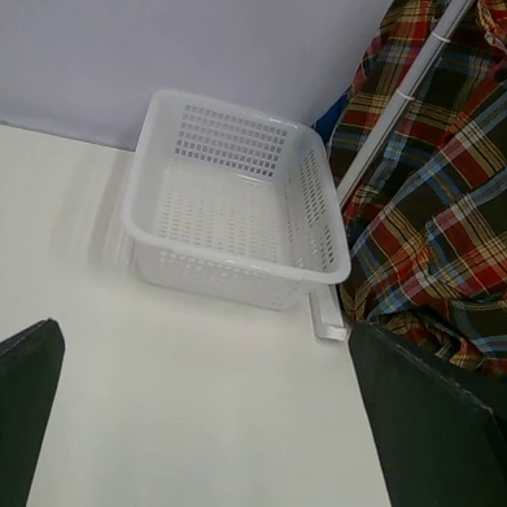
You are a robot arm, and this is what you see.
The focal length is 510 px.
need width of the basket at (231,206)
(in centimeters) 26.5
What distance is there between the plaid shirt at (488,219) and the basket at (231,206) (centimeters)? 35.7
